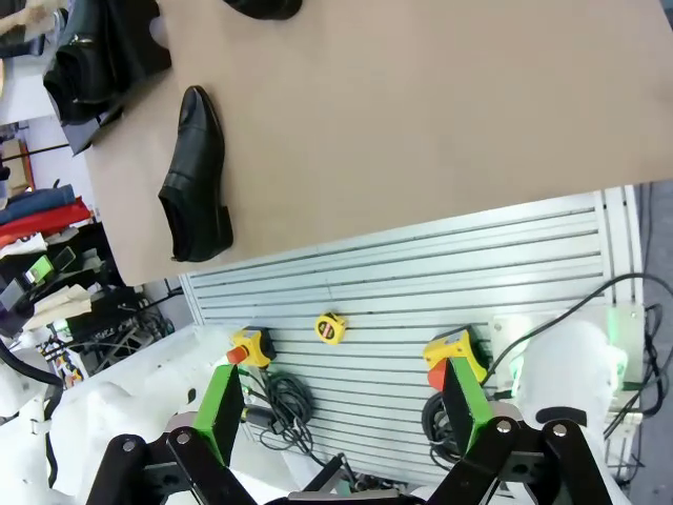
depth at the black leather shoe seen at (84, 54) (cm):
47
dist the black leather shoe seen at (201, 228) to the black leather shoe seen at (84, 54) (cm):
37
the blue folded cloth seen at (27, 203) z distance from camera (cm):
135
